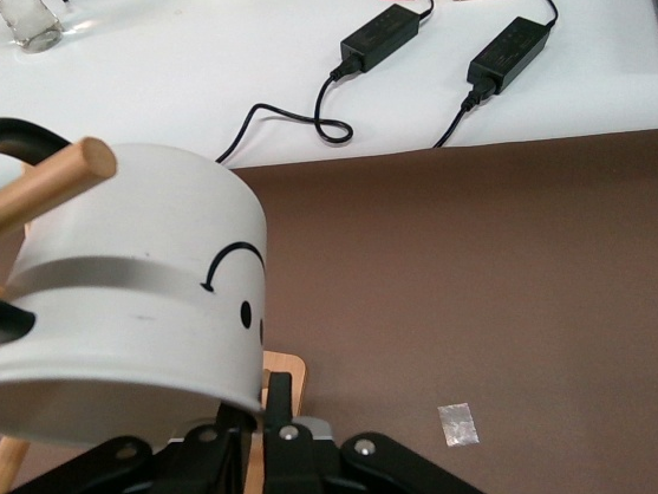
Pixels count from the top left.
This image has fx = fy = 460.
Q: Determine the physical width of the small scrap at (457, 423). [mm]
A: 25 mm.
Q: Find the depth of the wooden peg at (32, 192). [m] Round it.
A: 0.10 m.
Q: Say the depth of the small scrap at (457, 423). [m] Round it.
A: 0.36 m.
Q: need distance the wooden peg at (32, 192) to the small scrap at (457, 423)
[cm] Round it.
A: 36 cm.
